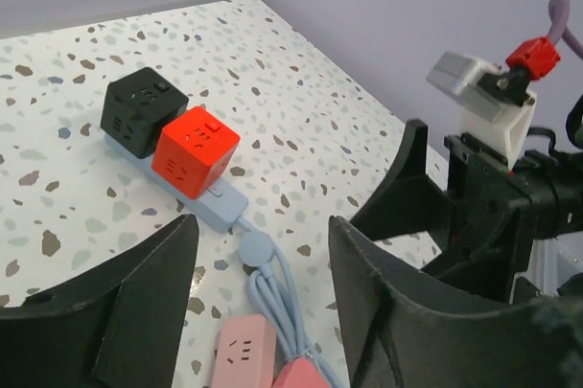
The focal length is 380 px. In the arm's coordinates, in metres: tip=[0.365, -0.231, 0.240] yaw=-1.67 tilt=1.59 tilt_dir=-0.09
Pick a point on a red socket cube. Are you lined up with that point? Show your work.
Red socket cube: at (196, 146)
Going straight down, the gripper lands at: (156, 368)
Offset right in the picture ≈ -0.016 m, after correcting for the viewing angle (in raw pixels, the point is right of the landing spot)
Offset up in the picture ≈ 0.169 m
Picture right, in the arm's axes = (cos(yaw), sin(yaw)) = (cos(-1.67), sin(-1.67)) = (-0.099, -0.995)
Picture up, in the arm's axes = (-sin(yaw), cos(yaw)) = (0.995, -0.099)
Move = offset right × picture right + offset up × picture up = -0.016 × (-0.099, -0.995) + 0.169 × (0.995, -0.099) = (0.170, -0.001) m
Goal = tip + move = (0.365, -0.231) + (0.170, -0.001) = (0.535, -0.232) m
Length of the move = √(0.170² + (-0.001)²) = 0.170 m
Lined up (within 0.02 m)? 0.170 ≥ 0.02, so no
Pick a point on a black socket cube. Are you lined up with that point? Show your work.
Black socket cube: at (143, 102)
Going straight down, the gripper lands at: (156, 368)
Offset right in the picture ≈ -0.073 m
Offset up in the picture ≈ 0.202 m
Picture right, in the arm's axes = (cos(yaw), sin(yaw)) = (cos(-1.67), sin(-1.67)) = (-0.099, -0.995)
Picture up, in the arm's axes = (-sin(yaw), cos(yaw)) = (0.995, -0.099)
Move = offset right × picture right + offset up × picture up = -0.073 × (-0.099, -0.995) + 0.202 × (0.995, -0.099) = (0.208, 0.053) m
Goal = tip + move = (0.365, -0.231) + (0.208, 0.053) = (0.573, -0.178) m
Length of the move = √(0.208² + 0.053²) = 0.215 m
Lined up (within 0.02 m)? 0.215 ≥ 0.02, so no
